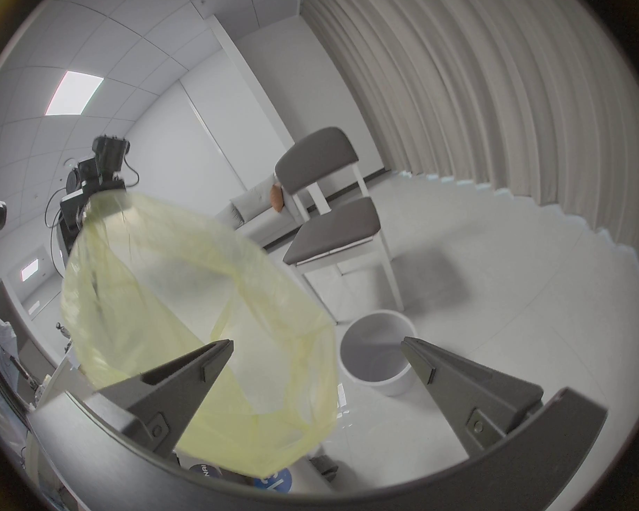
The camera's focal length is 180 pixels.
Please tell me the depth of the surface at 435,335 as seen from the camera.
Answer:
It's roughly 585 mm from the lens.
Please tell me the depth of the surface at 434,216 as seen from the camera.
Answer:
It's roughly 1155 mm from the lens.
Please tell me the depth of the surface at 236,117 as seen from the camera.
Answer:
It's roughly 2017 mm from the lens.
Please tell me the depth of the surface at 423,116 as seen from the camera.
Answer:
It's roughly 1234 mm from the lens.
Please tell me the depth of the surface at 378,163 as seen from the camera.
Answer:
It's roughly 2523 mm from the lens.
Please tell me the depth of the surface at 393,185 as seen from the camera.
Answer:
It's roughly 2058 mm from the lens.
